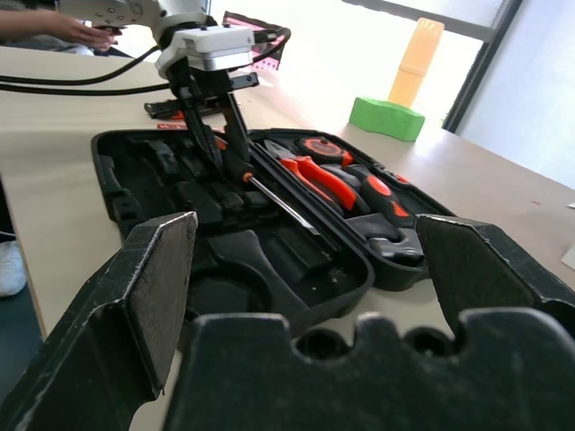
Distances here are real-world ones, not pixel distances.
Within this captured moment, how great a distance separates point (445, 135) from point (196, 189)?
63.9cm

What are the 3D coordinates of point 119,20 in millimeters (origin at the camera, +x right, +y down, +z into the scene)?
(-134, -159, 287)

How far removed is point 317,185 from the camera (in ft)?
1.125

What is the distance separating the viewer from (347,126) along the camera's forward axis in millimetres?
622

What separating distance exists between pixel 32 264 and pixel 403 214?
0.922 feet

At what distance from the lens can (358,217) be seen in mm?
303

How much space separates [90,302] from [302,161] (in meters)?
0.311

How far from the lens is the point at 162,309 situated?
71 millimetres

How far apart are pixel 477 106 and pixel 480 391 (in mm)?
960

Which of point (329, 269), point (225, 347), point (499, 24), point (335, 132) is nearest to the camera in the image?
point (225, 347)

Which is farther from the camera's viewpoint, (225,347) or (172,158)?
(172,158)

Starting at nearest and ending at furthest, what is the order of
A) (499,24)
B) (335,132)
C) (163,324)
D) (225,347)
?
(225,347) < (163,324) < (335,132) < (499,24)

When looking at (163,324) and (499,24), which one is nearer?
(163,324)

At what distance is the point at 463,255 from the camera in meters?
0.077

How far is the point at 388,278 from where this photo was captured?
254mm

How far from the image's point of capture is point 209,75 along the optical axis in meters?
0.288

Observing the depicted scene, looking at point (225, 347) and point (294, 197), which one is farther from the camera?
point (294, 197)

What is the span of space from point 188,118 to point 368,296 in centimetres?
21.7

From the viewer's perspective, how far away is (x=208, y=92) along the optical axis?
0.296 m

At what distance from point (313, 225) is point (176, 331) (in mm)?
203

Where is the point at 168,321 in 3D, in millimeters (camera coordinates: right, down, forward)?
(-24, 23, 75)

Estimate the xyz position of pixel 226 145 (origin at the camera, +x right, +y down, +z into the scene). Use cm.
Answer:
(-5.3, -6.4, 33.1)

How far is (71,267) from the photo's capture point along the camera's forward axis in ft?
0.694
